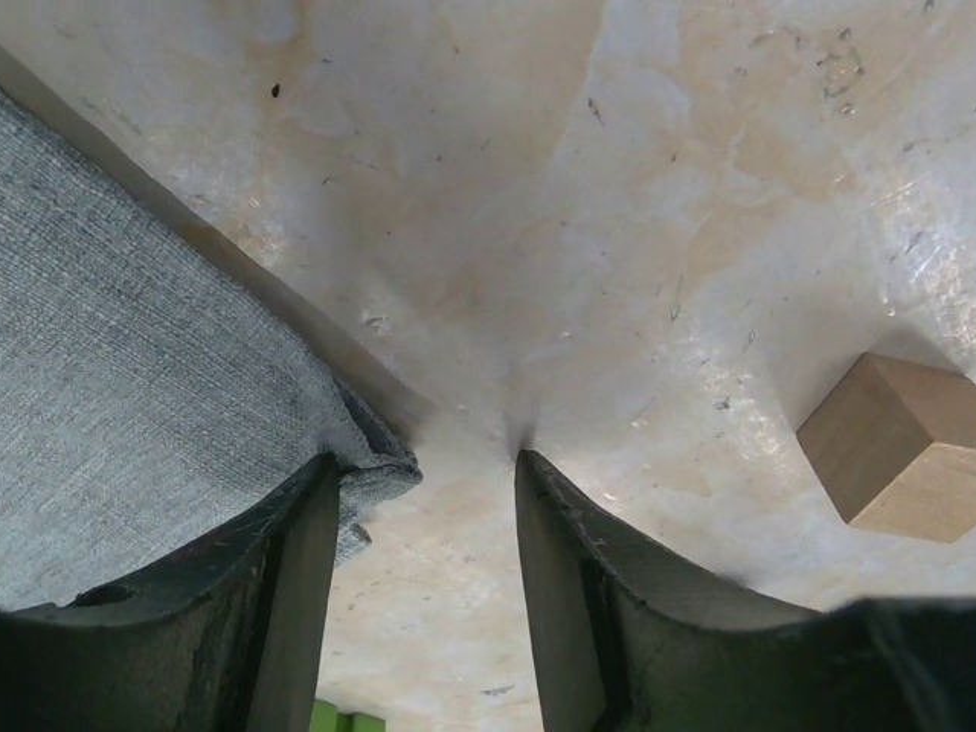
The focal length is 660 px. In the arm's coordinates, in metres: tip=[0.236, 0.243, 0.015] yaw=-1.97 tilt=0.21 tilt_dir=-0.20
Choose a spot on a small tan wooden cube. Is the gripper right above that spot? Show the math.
Small tan wooden cube: at (921, 458)
Where the gripper would land: (426, 461)
Offset right in the image: about 0.088 m
Offset up in the image: about 0.025 m
Image right, in the arm's axes = (cos(yaw), sin(yaw)) = (cos(-1.97), sin(-1.97)) = (-0.389, -0.921)
Image up, in the arm's axes = (-sin(yaw), cos(yaw)) = (0.921, -0.389)
Move = offset right * image right + offset up * image up = 0.088 * (-0.389, -0.921) + 0.025 * (0.921, -0.389) = (-0.011, -0.091) m
Target = tip + move = (0.236, 0.243) + (-0.011, -0.091) = (0.225, 0.152) m
Length of the move = sqrt((-0.011)^2 + (-0.091)^2) = 0.092 m
Lined up (within 0.02 m)? 0.092 >= 0.02, so no
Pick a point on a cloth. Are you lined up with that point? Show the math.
Cloth: at (64, 400)
Where the gripper would land: (426, 461)
Offset right in the image: about -0.074 m
Offset up in the image: about 0.020 m
Image right, in the arm's axes = (cos(yaw), sin(yaw)) = (cos(-1.97), sin(-1.97)) = (-0.389, -0.921)
Image up, in the arm's axes = (-sin(yaw), cos(yaw)) = (0.921, -0.389)
Move = offset right * image right + offset up * image up = -0.074 * (-0.389, -0.921) + 0.020 * (0.921, -0.389) = (0.047, 0.060) m
Target = tip + move = (0.236, 0.243) + (0.047, 0.060) = (0.283, 0.303) m
Length of the move = sqrt(0.047^2 + 0.060^2) = 0.076 m
Lined up (within 0.02 m)? 0.076 >= 0.02, so no
